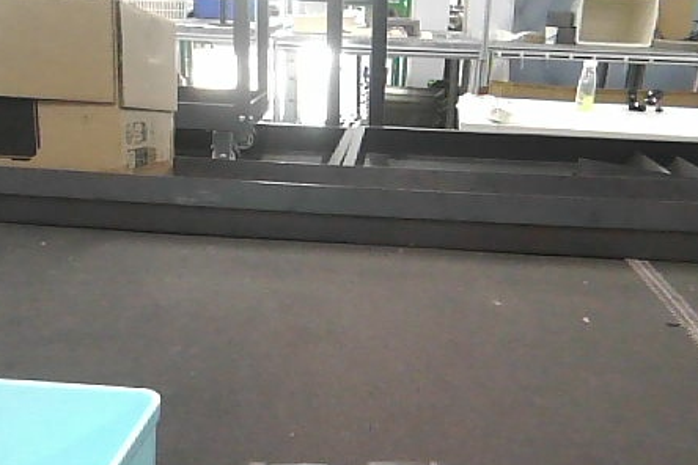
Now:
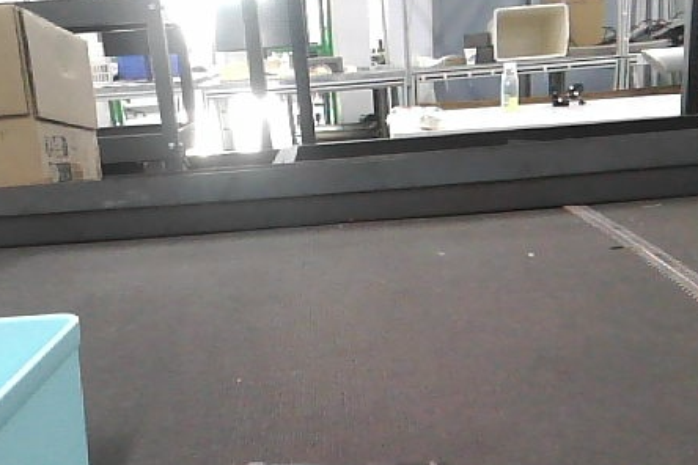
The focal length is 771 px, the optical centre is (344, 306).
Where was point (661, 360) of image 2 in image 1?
out of view
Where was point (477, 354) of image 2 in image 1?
[520, 440]
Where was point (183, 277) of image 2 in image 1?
[245, 292]
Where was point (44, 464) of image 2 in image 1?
out of view
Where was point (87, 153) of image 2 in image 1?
[163, 135]
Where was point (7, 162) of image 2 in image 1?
[88, 147]
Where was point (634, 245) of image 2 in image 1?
[690, 324]
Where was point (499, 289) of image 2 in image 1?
[549, 360]
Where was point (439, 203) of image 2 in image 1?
[501, 239]
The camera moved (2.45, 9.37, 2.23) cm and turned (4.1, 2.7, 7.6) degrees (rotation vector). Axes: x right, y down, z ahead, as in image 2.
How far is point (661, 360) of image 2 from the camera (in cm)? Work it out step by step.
Same point in image 1: out of view, so can't triangulate
Depth ≈ 54.1 cm
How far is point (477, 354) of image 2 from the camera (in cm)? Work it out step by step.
Same point in image 1: (520, 440)
Lens distortion: small
With the camera's turn undone = (520, 440) rotated by (-4.1, -2.7, -7.6) degrees = (504, 473)
Disparity in y = 473 − 354 = 119 px
Pixels from centre = 473 − 306 = 167 px
Depth = (focal length × move down − pixels from centre × move ahead) / disparity = (771 × 9.37 − 167 × 2.23) / 119 = (7224.27 − 372.41) / 119 = 6851.86 / 119 = 57.6 cm
